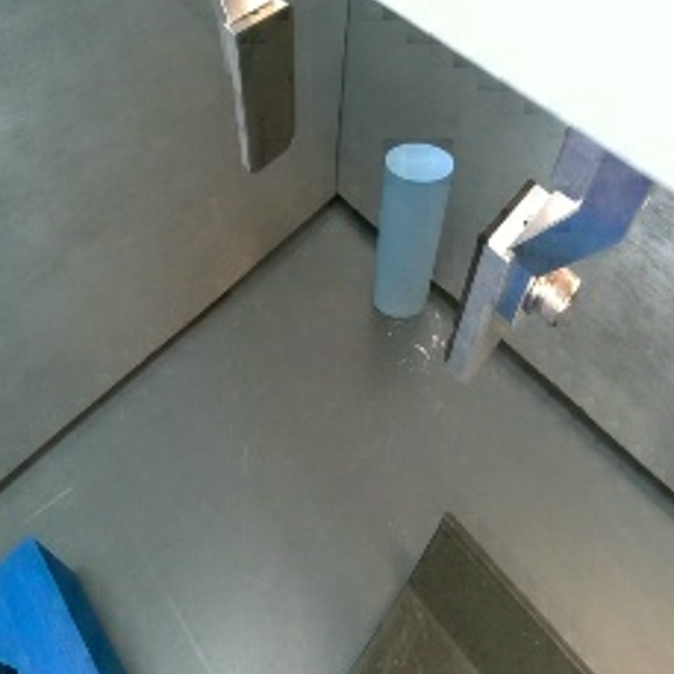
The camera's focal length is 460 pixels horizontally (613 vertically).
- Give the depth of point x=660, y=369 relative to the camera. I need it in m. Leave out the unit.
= 0.293
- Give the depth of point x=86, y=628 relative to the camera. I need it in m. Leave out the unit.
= 0.225
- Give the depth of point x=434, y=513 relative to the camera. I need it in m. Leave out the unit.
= 0.290
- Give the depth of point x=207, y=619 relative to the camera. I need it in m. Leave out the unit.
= 0.259
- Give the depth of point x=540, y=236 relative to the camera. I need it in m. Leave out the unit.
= 0.102
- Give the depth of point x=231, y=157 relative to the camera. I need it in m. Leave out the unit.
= 0.354
